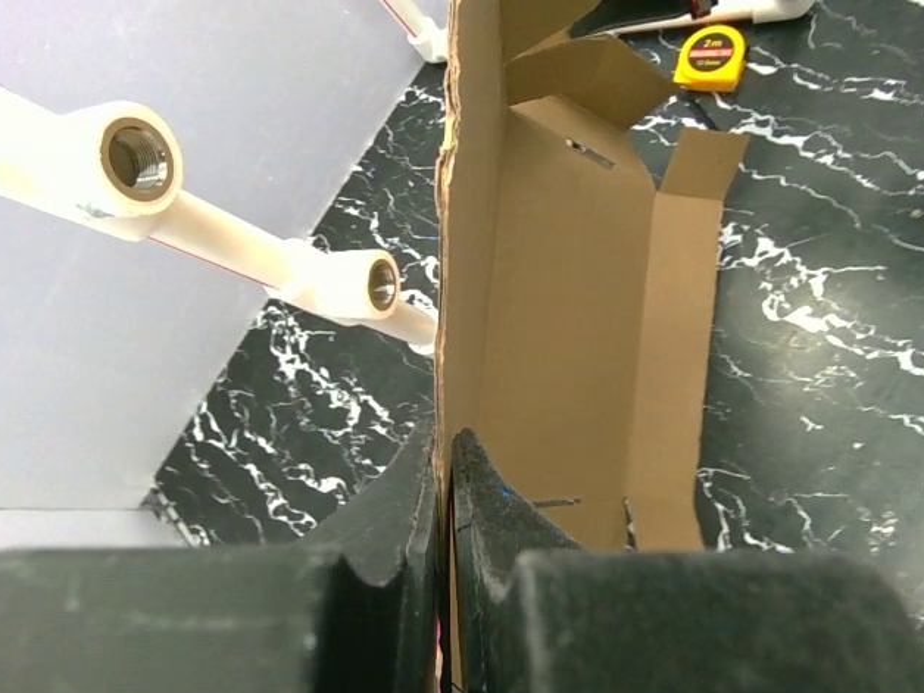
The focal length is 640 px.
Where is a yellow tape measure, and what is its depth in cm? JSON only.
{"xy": [712, 55], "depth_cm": 57.6}
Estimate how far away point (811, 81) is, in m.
0.55
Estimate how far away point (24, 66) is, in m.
0.51
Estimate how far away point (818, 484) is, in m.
0.48
